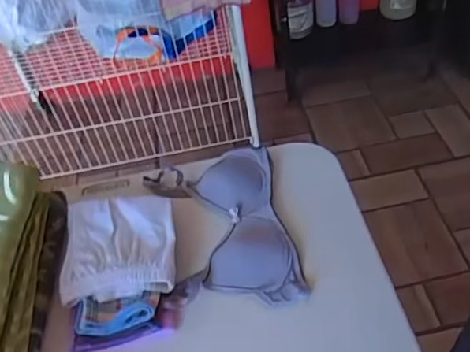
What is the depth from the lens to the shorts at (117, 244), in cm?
69.6
